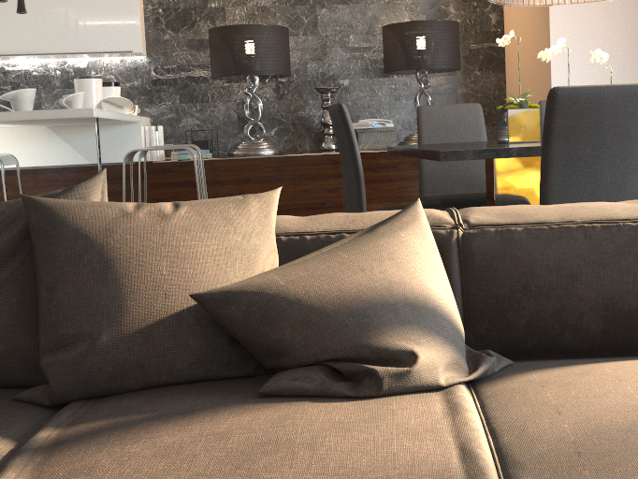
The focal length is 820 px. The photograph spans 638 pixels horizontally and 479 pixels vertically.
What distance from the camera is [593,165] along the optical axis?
267 cm

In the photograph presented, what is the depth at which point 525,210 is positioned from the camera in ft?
5.63

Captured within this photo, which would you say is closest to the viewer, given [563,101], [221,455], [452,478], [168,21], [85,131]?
[452,478]

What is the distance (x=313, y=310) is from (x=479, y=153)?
1.83 metres

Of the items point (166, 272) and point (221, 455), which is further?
point (166, 272)

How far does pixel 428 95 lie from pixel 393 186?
0.83 metres

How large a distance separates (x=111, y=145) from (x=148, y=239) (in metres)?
4.41

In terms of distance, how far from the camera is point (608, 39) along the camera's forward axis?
18.9ft

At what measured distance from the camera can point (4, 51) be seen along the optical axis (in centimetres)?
590

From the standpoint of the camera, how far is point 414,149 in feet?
11.3

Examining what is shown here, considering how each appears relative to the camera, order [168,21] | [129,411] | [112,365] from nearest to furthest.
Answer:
[129,411] → [112,365] → [168,21]

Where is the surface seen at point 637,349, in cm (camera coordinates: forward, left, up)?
(161, -63, -22)

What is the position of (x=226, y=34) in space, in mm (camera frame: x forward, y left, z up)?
(5830, 655, 1465)

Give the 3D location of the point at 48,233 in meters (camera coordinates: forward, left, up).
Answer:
(1.51, 0.48, 0.01)

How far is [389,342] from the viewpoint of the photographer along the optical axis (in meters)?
1.31

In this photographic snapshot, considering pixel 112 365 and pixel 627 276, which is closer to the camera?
pixel 112 365

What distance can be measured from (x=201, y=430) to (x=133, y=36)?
5235 millimetres

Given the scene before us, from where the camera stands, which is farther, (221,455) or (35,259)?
(35,259)

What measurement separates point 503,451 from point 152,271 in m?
0.68

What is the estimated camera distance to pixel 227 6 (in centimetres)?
636

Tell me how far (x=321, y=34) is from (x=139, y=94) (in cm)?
149

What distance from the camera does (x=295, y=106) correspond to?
256 inches

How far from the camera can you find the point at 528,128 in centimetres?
351
